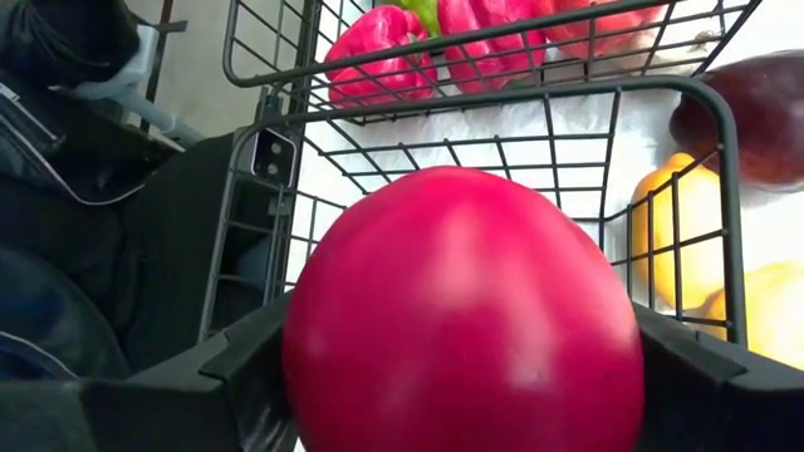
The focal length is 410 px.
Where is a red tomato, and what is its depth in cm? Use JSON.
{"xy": [461, 349], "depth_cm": 5.9}
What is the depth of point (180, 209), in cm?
64.6
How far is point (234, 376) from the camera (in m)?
0.07
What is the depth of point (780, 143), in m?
0.19
